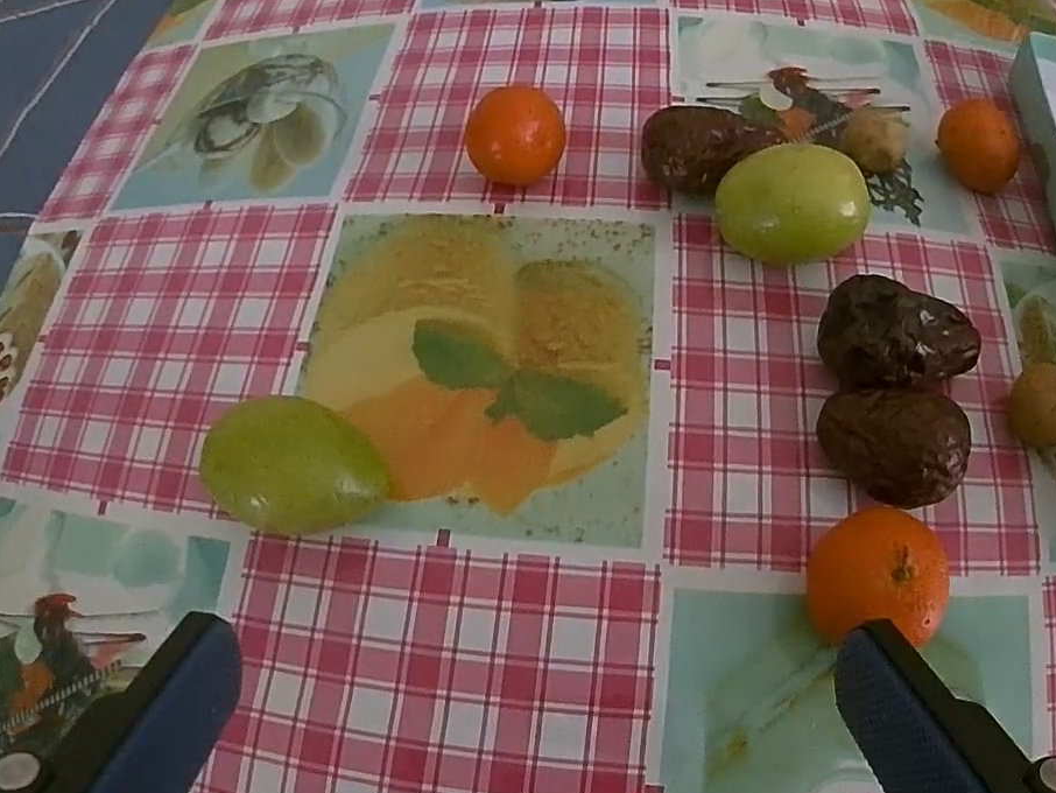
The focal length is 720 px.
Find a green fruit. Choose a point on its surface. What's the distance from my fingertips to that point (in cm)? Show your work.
Where the fingertips would meet: pixel (531, 595), depth ≈ 13.1 cm
Green fruit: pixel (283, 464), depth ≈ 18.0 cm
Forward = object depth - fingertip depth = 18.0 - 13.1 = 4.9 cm
Right of the fingertips ≈ -6.5 cm
Down from the fingertips ≈ -2.0 cm
Total distance = √(forward² + right² + down²) = √(4.9² + (-6.5)² + (-2.0)²) = 8.4 cm
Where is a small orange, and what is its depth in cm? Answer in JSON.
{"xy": [516, 127], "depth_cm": 22.9}
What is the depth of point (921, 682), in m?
0.081
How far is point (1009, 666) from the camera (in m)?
0.166
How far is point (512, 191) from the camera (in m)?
0.252
